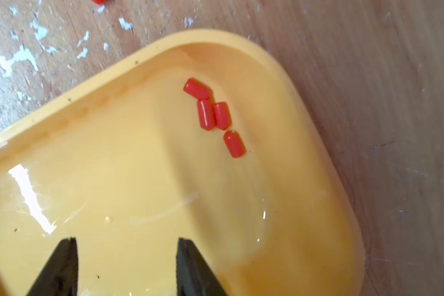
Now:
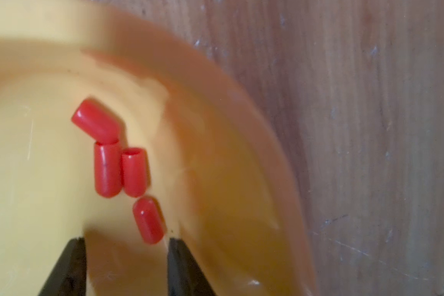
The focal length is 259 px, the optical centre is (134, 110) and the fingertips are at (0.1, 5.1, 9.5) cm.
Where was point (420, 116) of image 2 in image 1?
out of view
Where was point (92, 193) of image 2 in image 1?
[199, 128]
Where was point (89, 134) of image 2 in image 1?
[193, 96]
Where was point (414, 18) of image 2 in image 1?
out of view
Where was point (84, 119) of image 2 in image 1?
[190, 88]
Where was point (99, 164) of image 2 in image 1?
[201, 111]
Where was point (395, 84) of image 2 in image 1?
[416, 36]
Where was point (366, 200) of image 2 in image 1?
[411, 128]
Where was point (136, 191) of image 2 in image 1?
[224, 126]
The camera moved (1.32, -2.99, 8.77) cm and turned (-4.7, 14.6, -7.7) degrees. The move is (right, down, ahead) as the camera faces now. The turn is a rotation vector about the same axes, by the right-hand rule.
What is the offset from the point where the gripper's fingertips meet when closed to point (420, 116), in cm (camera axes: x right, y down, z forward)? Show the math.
Same point in image 1: out of view, so can't triangulate
Depth ≈ 15.2 cm
Right of the camera = (x − centre x) × depth ÷ focal length = (420 − 134) × 15.2 ÷ 259 = 16.8 cm
Down from the camera = (y − centre y) × depth ÷ focal length = (116 − 110) × 15.2 ÷ 259 = 0.4 cm
From the fingertips = (right, down, depth) − fingertips = (16.8, 0.4, 15.2) − (0.1, 5.1, 9.5) = (16.7, -4.7, 5.7) cm
Is that point where the fingertips would close? no
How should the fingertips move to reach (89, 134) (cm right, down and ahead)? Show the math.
Same point in image 1: (193, 96)
Lens distortion: small
Without the rotation = (193, 96) rotated by (4.7, -14.6, 7.7) degrees = (129, 79)
Parallax in y = 79 − 134 = -55 px
Pixels from centre = 79 − 110 = -31 px
Depth = (focal length × move down − pixels from centre × move ahead) ÷ parallax = (259 × (-2.99) − (-31) × 8.77) ÷ (-55) = (-774.41 − (-271.87)) ÷ (-55) = -502.54 ÷ (-55) = 9.1 cm
Right of the camera = (x − centre x) × depth ÷ focal length = (89 − 134) × 9.1 ÷ 259 = -1.6 cm
Down from the camera = (y − centre y) × depth ÷ focal length = (134 − 110) × 9.1 ÷ 259 = 0.8 cm
From the fingertips = (right, down, depth) − fingertips = (-1.6, 0.8, 9.1) − (0.1, 5.1, 9.5) = (-1.7, -4.3, -0.4) cm
Is that point where the fingertips would close? no
